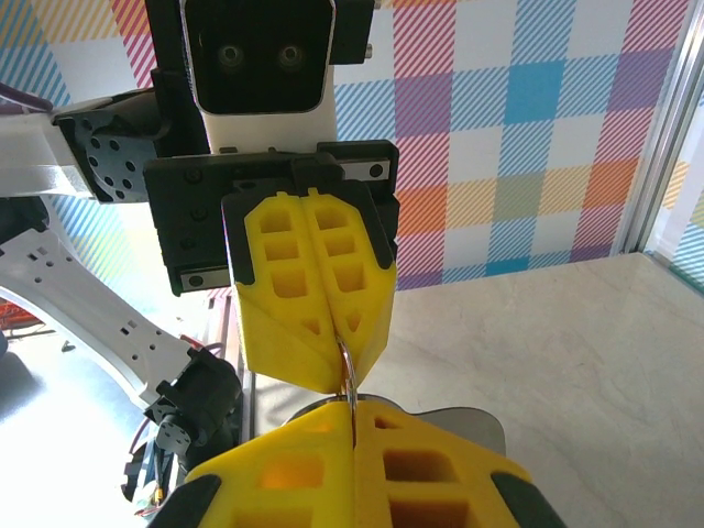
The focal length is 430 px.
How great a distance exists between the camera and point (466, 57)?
23.95 inches

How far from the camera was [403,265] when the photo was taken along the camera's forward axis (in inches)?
31.33

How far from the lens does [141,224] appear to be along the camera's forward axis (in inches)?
26.66

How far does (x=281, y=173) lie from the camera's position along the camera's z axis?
16.4 cm

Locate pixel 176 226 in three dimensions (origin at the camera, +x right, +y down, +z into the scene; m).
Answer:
(-0.064, -0.015, 0.161)

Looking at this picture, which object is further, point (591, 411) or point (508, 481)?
point (591, 411)

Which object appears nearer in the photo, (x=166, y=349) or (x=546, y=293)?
(x=166, y=349)

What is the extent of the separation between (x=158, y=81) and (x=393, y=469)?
0.723 ft

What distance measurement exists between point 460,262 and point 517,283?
0.369ft

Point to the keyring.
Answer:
(348, 372)

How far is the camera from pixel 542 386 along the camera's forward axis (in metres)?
0.562

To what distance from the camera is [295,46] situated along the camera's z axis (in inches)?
5.22

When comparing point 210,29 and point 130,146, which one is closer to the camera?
point 210,29

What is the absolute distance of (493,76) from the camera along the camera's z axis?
2.066ft

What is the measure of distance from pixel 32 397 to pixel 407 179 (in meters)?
0.647

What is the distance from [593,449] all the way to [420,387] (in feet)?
0.681

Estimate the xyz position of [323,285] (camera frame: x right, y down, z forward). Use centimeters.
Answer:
(-0.7, 0.6, 12.8)

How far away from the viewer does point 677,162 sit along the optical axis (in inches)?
28.49
